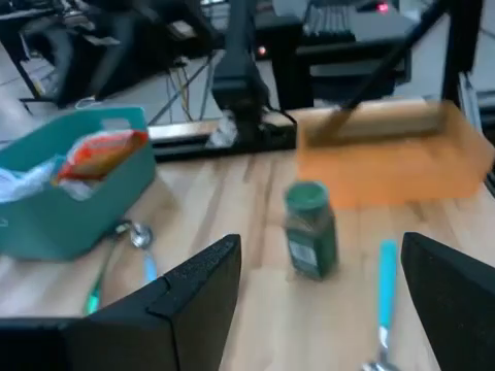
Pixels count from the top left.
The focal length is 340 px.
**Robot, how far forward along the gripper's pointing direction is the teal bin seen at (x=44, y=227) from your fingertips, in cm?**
approximately 27 cm

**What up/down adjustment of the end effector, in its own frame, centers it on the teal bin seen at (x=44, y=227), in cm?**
down by 13 cm

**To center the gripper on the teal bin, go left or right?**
left

